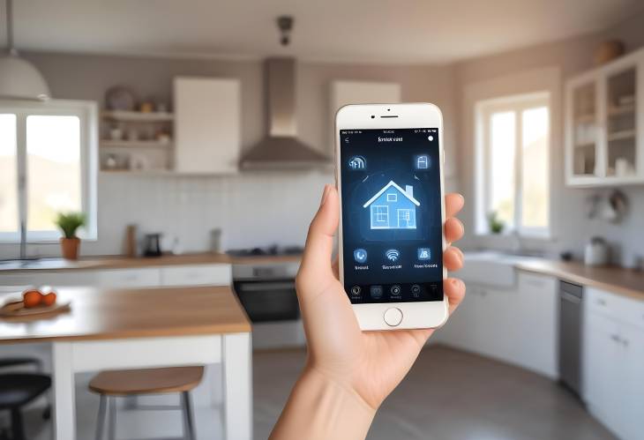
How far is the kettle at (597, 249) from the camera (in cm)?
366.6
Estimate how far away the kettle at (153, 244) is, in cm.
416.0
